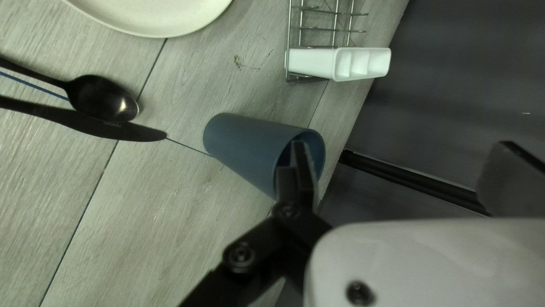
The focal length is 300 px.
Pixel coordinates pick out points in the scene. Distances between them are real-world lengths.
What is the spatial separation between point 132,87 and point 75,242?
180mm

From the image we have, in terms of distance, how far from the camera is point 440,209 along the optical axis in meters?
0.62

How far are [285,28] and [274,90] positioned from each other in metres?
0.09

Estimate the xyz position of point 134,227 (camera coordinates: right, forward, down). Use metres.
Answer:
(-0.167, 0.379, 0.094)

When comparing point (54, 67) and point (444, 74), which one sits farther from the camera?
point (444, 74)

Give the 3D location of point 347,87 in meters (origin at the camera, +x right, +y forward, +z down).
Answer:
(0.159, 0.625, -0.130)

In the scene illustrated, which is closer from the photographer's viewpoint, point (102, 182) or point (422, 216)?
point (102, 182)

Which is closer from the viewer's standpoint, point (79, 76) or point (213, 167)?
point (79, 76)

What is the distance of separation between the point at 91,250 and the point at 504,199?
15.14 inches

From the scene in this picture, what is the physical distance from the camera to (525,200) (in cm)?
12.3

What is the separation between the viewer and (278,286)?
66.4 centimetres

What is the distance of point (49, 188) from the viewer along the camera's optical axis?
11.87 inches

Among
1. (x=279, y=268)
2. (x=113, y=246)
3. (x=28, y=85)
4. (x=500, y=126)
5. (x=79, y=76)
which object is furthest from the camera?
(x=500, y=126)

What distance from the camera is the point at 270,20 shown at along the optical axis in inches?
17.03

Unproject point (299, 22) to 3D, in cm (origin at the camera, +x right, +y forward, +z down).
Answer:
(4.6, 47.1, -19.9)

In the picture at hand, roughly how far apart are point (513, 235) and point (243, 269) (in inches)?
2.89

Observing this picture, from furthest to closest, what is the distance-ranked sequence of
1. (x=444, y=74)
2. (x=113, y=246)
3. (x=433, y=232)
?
1. (x=444, y=74)
2. (x=113, y=246)
3. (x=433, y=232)

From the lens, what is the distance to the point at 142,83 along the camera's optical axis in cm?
33.4

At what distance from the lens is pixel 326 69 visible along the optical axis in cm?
40.4

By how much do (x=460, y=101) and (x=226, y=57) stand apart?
0.51 metres

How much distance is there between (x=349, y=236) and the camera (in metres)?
0.08

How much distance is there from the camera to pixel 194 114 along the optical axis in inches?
15.39

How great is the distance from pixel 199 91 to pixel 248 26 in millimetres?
112
